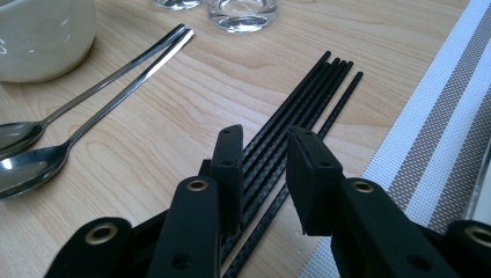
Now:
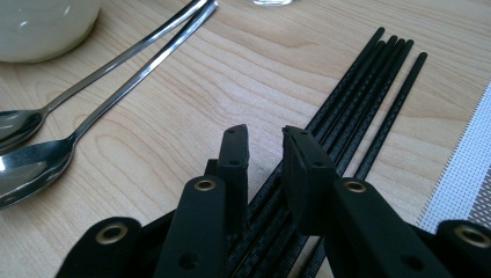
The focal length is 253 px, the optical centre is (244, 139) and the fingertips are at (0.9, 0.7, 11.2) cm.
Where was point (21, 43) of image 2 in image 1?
[28, 67]
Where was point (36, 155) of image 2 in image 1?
[36, 158]
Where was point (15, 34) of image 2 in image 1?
[23, 59]
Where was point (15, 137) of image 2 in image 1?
[20, 143]
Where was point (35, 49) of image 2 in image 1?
[39, 71]
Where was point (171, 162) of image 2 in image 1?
[147, 163]
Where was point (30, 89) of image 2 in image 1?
[33, 105]
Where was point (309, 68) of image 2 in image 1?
[266, 85]
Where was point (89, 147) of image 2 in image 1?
[81, 151]
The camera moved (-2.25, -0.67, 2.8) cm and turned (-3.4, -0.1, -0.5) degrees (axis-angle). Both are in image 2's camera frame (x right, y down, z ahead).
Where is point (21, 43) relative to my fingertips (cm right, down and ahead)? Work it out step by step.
Same point in image 1: (28, 67)
Lens distortion: small
With the camera's turn undone = (28, 67) rotated by (3.4, 0.1, 0.5) degrees = (25, 49)
Shift in y = 49 - 43 = 6 px, too small to triangulate
Depth: about 14.1 cm
Right of the camera: about -12.6 cm
Down from the camera: about -5.4 cm
Offset = (right, down, depth) - fingertips = (-12.6, -5.4, 14.1) - (0.9, 0.7, 11.2) = (-13.5, -6.1, 2.9) cm
Would closing now pinch that exact spot? no
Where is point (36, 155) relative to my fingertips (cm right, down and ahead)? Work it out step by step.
Same point in image 1: (36, 158)
Lens distortion: small
With the camera's turn undone = (36, 158) rotated by (3.4, 0.1, 0.5) degrees = (37, 141)
Shift in y = 141 - 155 = -14 px
Pixels from centre = 141 - 139 = 2 px
Depth = (focal length * move down - pixels from centre * move ahead) / shift = (253 * (-0.67) - 2 * 2.8) / (-14) = (-169.51 - 5.6) / (-14) = -175.11 / (-14) = 12.5 cm
Right of the camera = (x - centre x) * depth / focal length = (36 - 244) * 12.5 / 253 = -10.3 cm
Down from the camera = (y - centre y) * depth / focal length = (155 - 139) * 12.5 / 253 = 0.8 cm
Offset = (right, down, depth) - fingertips = (-10.3, 0.8, 12.5) - (0.9, 0.7, 11.2) = (-11.2, 0.1, 1.3) cm
Would closing now pinch that exact spot? no
